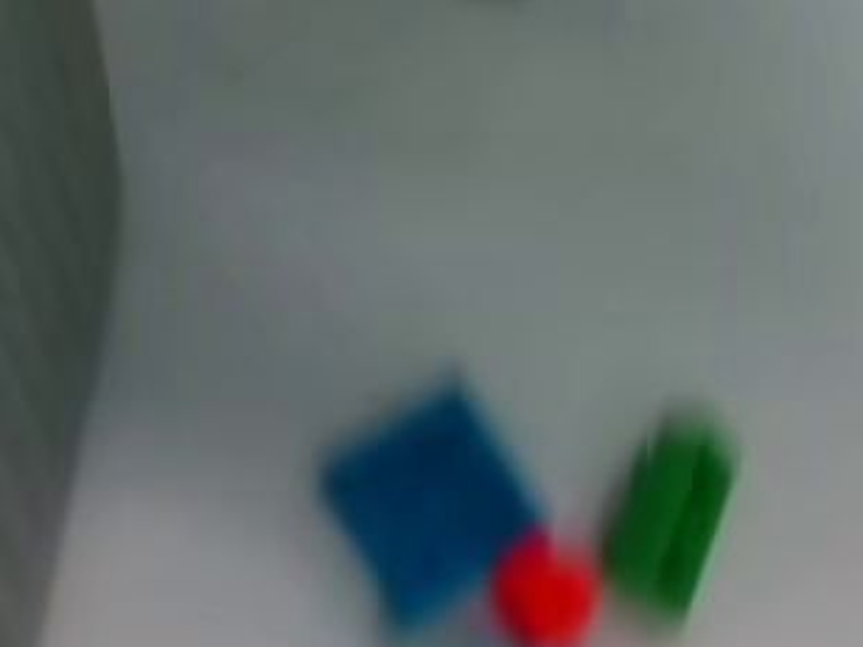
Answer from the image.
(1) the blue block, width
I need it in millimetres. Digits only.
Solution: 32
(2) Estimate the camera's range to the blue block. I need it in millimetres. Digits only.
Solution: 308
